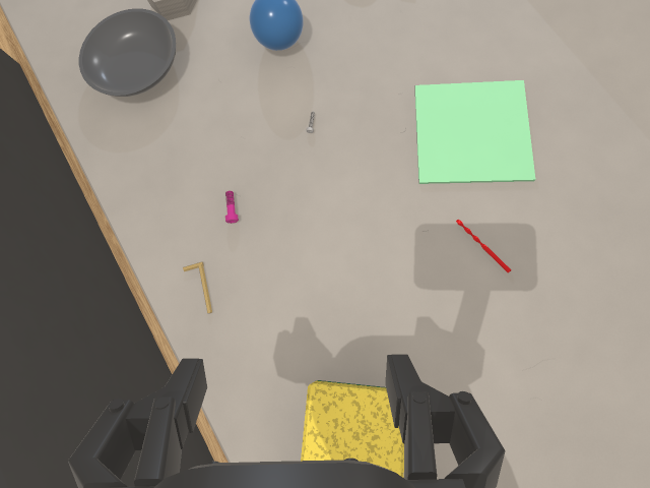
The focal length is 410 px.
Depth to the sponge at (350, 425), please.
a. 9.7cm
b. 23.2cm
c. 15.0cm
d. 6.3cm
b. 23.2cm
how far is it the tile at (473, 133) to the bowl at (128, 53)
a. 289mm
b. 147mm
a. 289mm
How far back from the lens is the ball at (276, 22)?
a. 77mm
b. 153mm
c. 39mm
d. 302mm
d. 302mm
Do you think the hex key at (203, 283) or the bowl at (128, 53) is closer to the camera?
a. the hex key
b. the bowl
a. the hex key
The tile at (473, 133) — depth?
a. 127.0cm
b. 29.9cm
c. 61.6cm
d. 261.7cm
b. 29.9cm
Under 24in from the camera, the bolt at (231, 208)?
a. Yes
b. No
a. Yes
